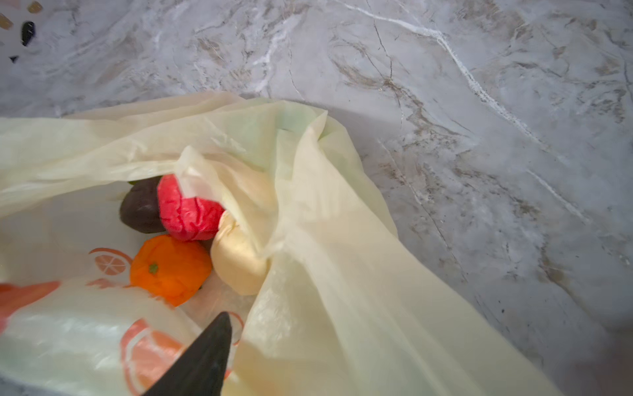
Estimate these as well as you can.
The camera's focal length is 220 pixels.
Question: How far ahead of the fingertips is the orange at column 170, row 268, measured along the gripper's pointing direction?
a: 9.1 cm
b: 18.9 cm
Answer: a: 9.1 cm

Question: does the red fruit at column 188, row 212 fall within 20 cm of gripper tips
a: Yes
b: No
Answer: a: Yes

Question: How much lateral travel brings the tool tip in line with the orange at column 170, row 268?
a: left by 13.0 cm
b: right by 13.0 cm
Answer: a: left by 13.0 cm

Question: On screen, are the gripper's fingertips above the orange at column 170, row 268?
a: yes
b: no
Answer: b: no

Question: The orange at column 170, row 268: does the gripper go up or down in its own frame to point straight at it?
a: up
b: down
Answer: b: down

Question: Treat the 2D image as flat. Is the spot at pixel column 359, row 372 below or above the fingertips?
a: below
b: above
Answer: a: below

